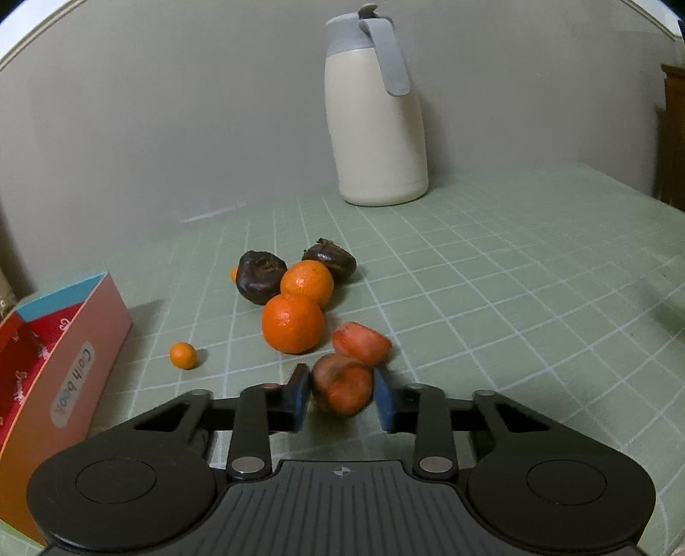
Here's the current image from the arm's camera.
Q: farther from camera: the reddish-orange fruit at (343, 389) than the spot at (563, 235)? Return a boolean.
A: false
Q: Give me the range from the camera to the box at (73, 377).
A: 15.7 cm
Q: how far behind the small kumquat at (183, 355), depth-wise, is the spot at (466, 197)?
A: 19.8 cm
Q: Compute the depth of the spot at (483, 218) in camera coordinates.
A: 32.9 cm
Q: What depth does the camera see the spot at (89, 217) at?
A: 44.5 cm
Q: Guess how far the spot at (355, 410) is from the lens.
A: 14.3 cm
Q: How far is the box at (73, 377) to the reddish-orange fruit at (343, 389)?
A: 18.6 cm
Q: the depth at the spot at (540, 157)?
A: 51.3 cm
